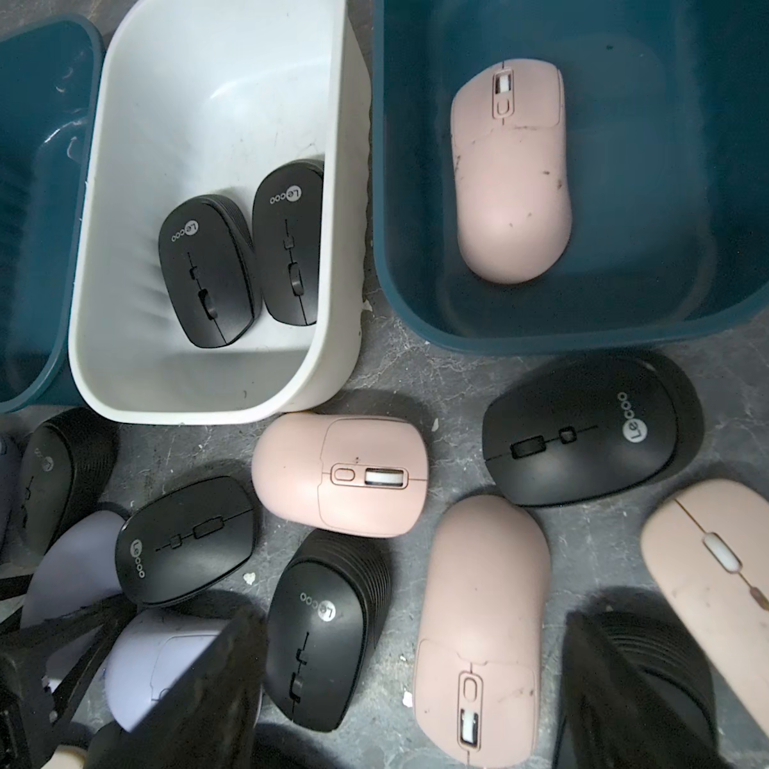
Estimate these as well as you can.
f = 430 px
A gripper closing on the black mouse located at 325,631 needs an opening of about 6 cm.
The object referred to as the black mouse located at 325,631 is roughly 10 cm long.
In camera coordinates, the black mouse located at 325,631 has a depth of 21 cm.
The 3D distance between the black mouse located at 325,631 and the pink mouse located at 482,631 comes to 8 cm.
